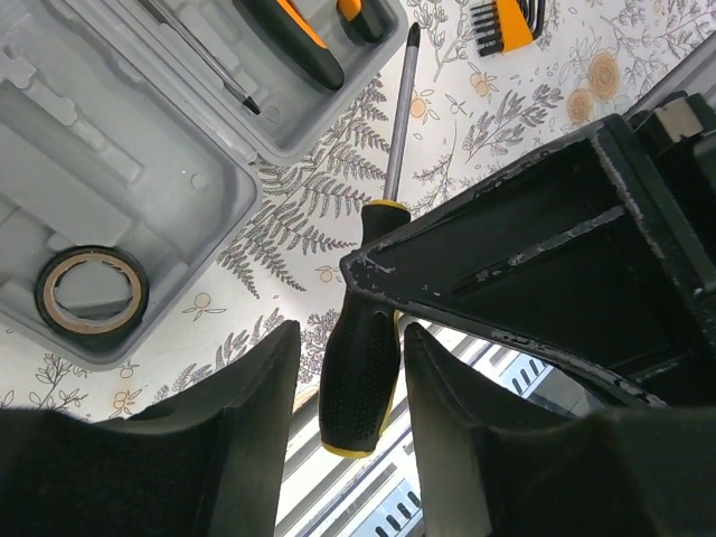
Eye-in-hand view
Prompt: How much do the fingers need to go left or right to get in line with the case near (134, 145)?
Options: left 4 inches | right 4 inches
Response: left 4 inches

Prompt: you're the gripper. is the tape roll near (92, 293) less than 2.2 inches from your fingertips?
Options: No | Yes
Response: No

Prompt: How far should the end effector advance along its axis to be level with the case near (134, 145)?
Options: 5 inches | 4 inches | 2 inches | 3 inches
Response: 4 inches

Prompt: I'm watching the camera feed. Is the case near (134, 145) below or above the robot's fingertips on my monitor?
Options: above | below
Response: above

